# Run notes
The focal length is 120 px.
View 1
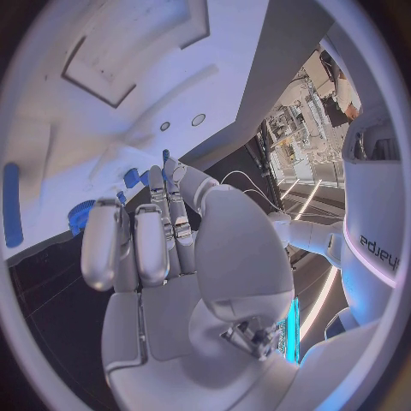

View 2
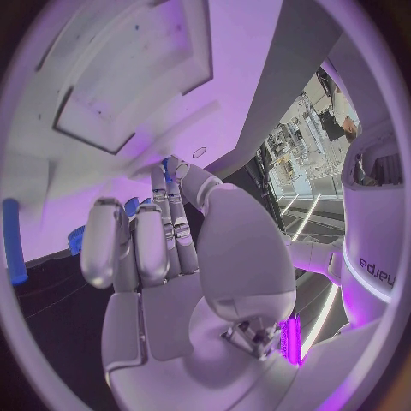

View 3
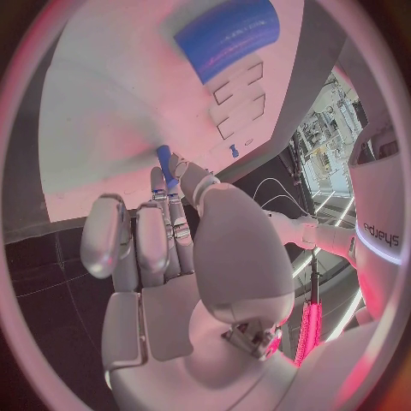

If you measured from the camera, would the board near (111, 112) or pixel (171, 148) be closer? the board near (111, 112)
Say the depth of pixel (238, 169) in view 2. 67.3 centimetres
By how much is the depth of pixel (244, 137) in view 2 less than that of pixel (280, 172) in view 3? 42.6 centimetres
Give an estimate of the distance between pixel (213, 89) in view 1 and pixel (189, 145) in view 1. 11.8 centimetres
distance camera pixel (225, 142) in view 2 19.2 centimetres
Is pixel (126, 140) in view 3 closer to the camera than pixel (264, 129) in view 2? yes
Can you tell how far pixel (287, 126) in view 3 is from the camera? 26.1 centimetres
